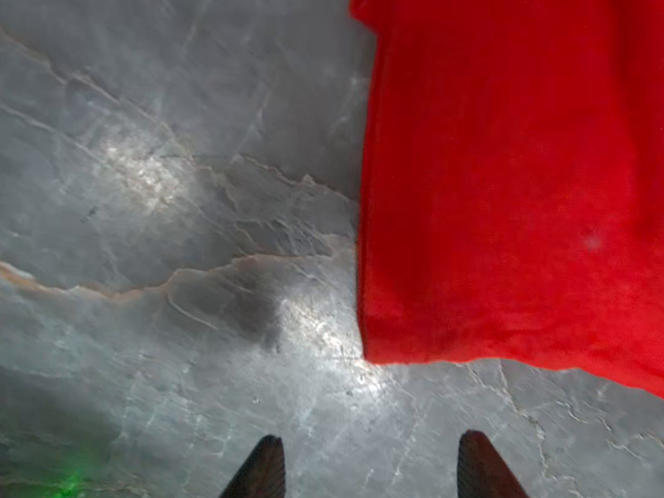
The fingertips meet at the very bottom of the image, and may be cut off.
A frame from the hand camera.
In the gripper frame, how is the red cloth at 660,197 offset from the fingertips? Right by 83 mm, then up by 44 mm, then forward by 46 mm.
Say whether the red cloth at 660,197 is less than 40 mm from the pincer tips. No.
